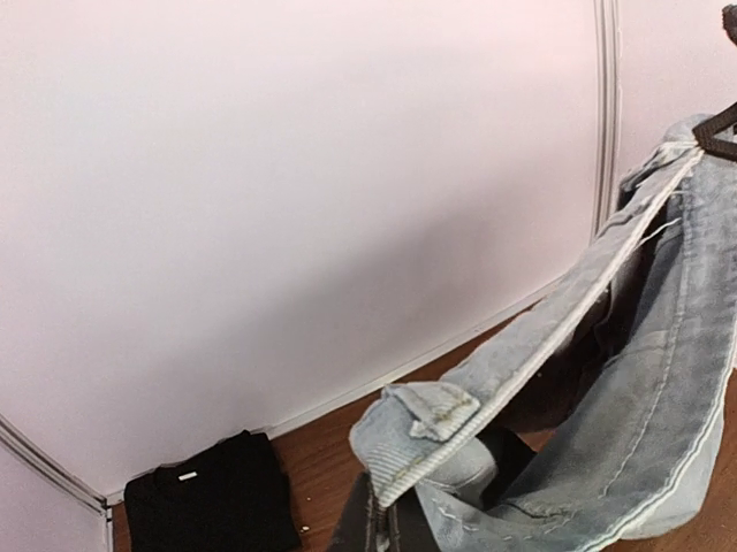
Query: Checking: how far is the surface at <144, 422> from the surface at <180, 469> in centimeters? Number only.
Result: 10.5
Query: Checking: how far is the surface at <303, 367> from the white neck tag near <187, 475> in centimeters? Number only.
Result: 27.9
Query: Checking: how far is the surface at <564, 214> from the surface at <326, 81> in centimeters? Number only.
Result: 54.0
